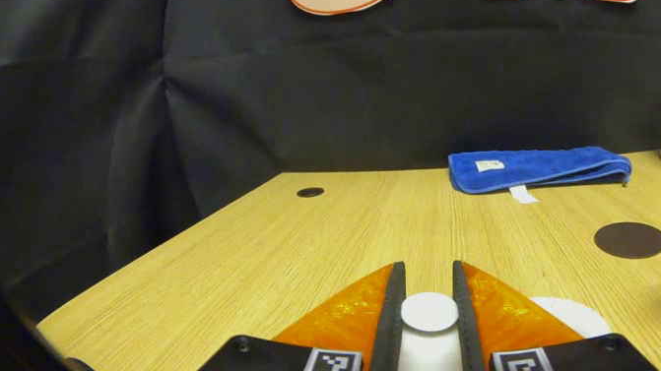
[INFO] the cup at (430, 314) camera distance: 11 centimetres
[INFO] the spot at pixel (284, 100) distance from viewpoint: 68 centimetres
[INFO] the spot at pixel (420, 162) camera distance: 66 centimetres
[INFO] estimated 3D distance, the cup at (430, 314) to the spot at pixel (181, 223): 79 centimetres
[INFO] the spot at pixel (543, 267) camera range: 28 centimetres
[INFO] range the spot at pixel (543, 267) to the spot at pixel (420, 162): 42 centimetres
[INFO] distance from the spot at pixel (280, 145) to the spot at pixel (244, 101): 14 centimetres
